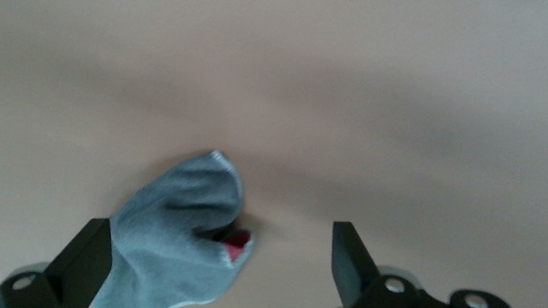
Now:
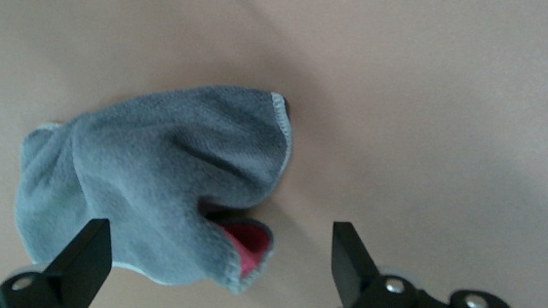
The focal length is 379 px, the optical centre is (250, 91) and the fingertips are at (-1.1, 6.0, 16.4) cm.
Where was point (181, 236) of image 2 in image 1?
[190, 252]
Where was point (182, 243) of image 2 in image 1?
[192, 254]
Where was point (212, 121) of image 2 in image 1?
[184, 185]
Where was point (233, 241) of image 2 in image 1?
[223, 244]
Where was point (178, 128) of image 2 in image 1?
[167, 198]
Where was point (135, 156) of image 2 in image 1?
[150, 224]
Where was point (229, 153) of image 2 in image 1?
[202, 198]
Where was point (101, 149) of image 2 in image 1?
[130, 231]
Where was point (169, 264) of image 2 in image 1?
[205, 286]
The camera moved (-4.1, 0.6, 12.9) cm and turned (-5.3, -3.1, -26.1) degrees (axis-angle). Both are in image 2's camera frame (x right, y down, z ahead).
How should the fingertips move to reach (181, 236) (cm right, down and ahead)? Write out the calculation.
In image 1: (190, 252)
Lens distortion: small
With the camera's turn undone = (190, 252) rotated by (5.3, 3.1, 26.1) degrees = (157, 176)
Parallax in y = 176 - 236 = -60 px
Pixels from centre = 176 - 91 = 85 px
Depth = (focal length * move down - pixels from centre * move ahead) / parallax = (379 * 0.6 - 85 * 12.9) / (-60) = (227.4 - 1096.5) / (-60) = -869.1 / (-60) = 14.5 cm
Right of the camera = (x - centre x) * depth / focal length = (181 - 250) * 14.5 / 379 = -2.6 cm
Down from the camera = (y - centre y) * depth / focal length = (236 - 91) * 14.5 / 379 = 5.5 cm
From the fingertips = (right, down, depth) - fingertips = (-2.6, 5.5, 14.5) - (-1.1, 6.0, 16.4) = (-1.5, -0.5, -1.9) cm
Between the fingers? yes
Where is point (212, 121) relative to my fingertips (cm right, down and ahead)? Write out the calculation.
In image 1: (184, 185)
Lens distortion: small
With the camera's turn undone = (184, 185) rotated by (5.3, 3.1, 26.1) degrees = (179, 116)
Parallax in x = 179 - 212 = -33 px
Pixels from centre = 179 - 250 = -71 px
Depth = (focal length * move right - pixels from centre * move ahead) / parallax = (379 * (-4.1) - (-71) * 12.9) / (-33) = (-1553.9 - (-915.9)) / (-33) = -638 / (-33) = 19.3 cm
Right of the camera = (x - centre x) * depth / focal length = (212 - 250) * 19.3 / 379 = -1.9 cm
Down from the camera = (y - centre y) * depth / focal length = (121 - 91) * 19.3 / 379 = 1.5 cm
From the fingertips = (right, down, depth) - fingertips = (-1.9, 1.5, 19.3) - (-1.1, 6.0, 16.4) = (-0.8, -4.5, 2.9) cm
Between the fingers? no
